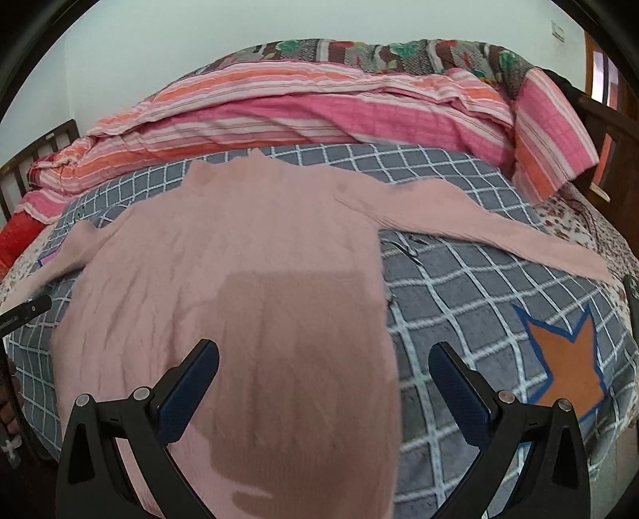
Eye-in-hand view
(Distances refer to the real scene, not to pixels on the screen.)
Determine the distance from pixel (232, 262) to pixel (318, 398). 13.9cm
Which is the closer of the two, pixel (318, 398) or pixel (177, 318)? pixel (318, 398)
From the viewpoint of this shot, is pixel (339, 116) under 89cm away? yes
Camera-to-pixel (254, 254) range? 21.7cm
